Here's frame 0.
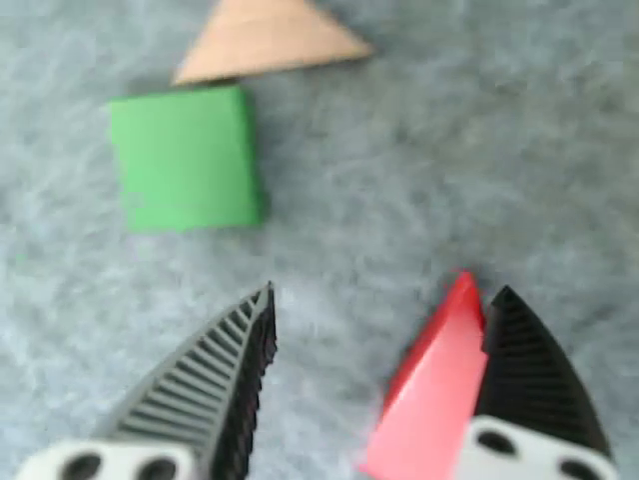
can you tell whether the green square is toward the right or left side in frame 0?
left
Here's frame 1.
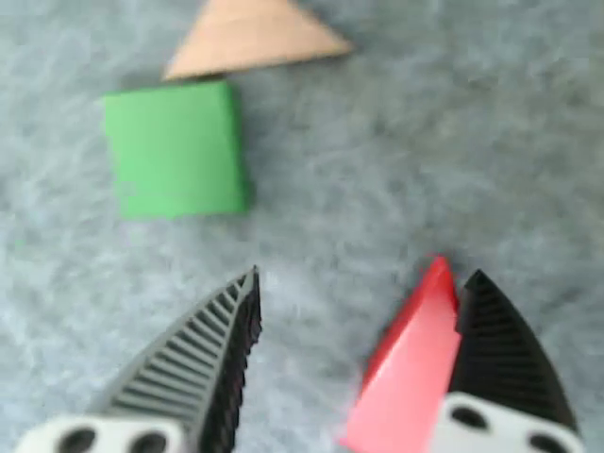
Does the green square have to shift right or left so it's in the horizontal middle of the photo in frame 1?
right
